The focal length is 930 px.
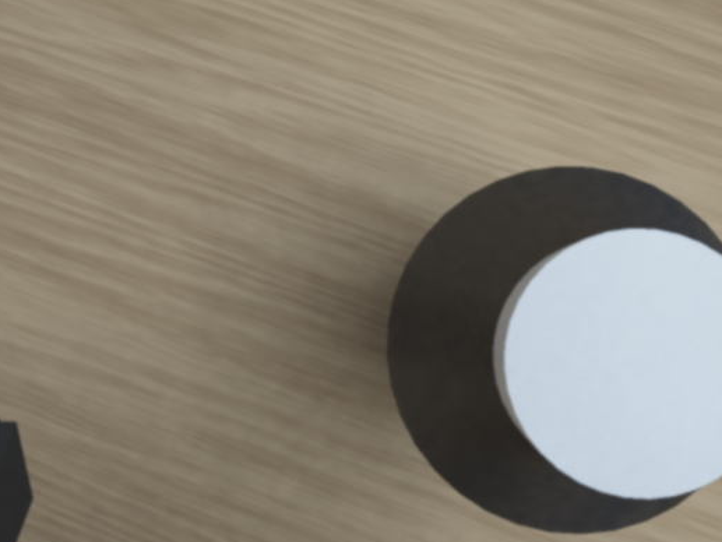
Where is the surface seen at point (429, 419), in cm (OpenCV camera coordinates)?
(1.0, 2.3, 14.3)

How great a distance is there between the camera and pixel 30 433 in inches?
9.99

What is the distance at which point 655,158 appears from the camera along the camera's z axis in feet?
0.819

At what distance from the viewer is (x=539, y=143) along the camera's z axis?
0.824 ft

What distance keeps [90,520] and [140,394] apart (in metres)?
0.037

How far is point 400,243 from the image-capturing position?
0.826 ft

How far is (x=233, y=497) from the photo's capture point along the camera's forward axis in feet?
0.822

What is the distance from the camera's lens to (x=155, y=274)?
0.254 m

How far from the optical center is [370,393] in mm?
250

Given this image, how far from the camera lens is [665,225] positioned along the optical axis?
0.136 metres

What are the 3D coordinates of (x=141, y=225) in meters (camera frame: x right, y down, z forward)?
(-0.061, -0.013, 0.255)

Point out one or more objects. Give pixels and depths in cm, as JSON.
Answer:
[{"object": "bottle", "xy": [578, 351], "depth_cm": 10.6}]
